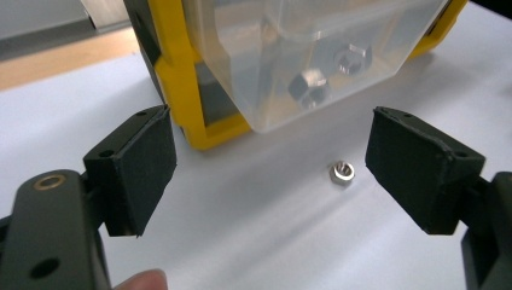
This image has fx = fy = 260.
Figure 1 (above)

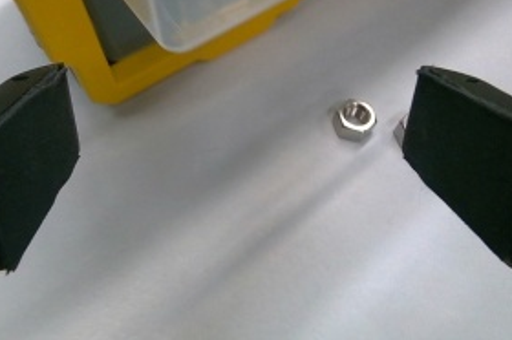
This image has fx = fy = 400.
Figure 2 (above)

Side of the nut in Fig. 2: right.
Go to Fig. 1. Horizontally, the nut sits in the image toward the right.
